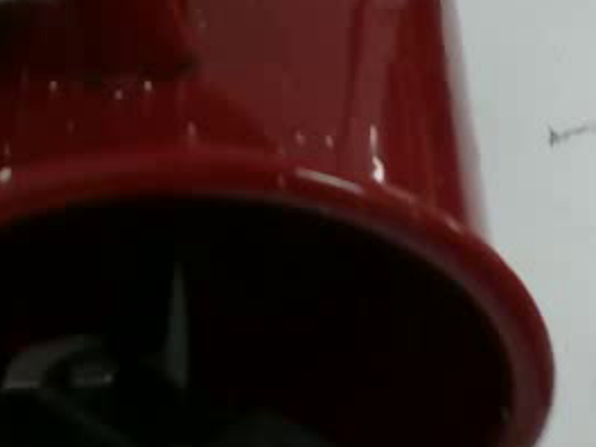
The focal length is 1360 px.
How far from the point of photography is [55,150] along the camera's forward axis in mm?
164

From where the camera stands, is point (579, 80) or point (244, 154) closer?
point (244, 154)

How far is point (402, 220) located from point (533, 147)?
0.209 meters

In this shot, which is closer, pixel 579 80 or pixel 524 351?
pixel 524 351

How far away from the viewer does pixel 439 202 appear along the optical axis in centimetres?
16.8

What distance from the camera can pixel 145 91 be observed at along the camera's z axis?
0.168 meters

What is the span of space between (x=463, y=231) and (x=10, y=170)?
55 millimetres

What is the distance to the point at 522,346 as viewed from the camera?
17.9 cm

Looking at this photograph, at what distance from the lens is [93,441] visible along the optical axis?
0.422ft

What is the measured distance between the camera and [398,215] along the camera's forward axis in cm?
16.4

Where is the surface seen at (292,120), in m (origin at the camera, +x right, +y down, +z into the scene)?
(-0.001, -0.013, 0.167)

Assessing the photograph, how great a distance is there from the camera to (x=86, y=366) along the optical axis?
0.141 metres

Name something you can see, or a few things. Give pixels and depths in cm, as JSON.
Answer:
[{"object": "mug", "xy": [247, 170], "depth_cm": 16.0}]

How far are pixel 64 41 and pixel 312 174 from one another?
3.8 centimetres

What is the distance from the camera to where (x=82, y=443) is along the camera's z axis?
13.0cm

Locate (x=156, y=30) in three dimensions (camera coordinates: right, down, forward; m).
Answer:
(-0.017, -0.024, 0.167)

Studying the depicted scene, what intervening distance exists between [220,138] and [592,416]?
0.187 metres
